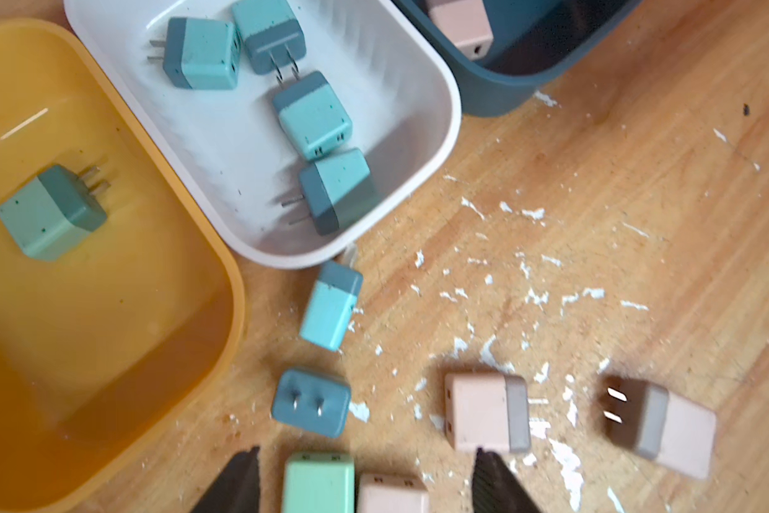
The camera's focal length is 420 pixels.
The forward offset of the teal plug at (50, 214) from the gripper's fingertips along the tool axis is 17 cm.
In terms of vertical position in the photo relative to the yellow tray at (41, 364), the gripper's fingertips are further down.
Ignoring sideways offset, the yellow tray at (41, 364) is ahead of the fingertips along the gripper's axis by 14 cm.
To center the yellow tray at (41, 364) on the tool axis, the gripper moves 20 cm to the left and 10 cm down.
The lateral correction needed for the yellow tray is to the left.
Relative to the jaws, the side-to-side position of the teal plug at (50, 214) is 19 cm to the left.
